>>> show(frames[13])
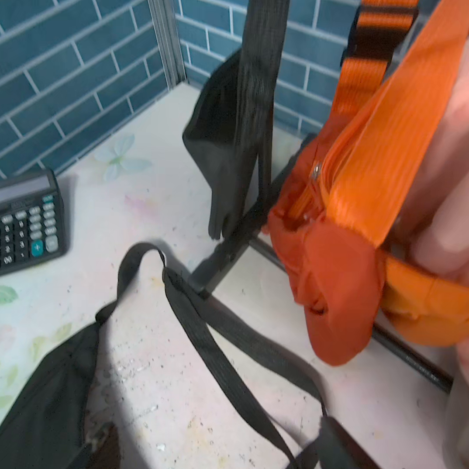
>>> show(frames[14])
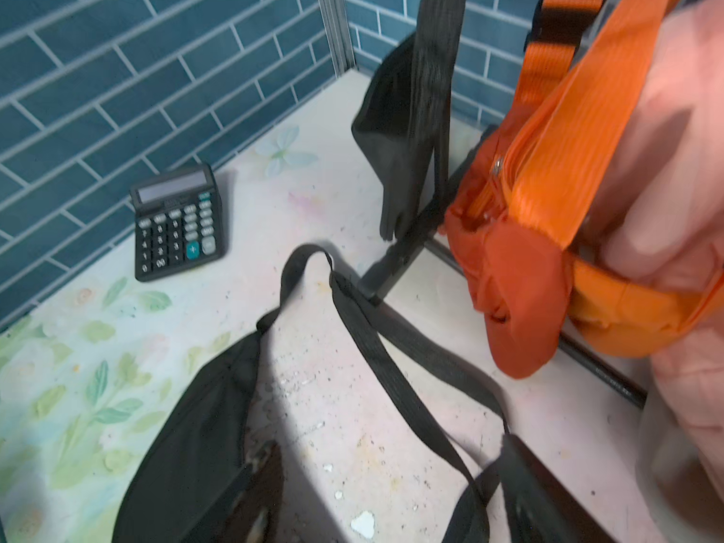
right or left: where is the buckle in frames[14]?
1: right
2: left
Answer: 1
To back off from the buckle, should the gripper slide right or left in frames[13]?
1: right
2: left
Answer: 2
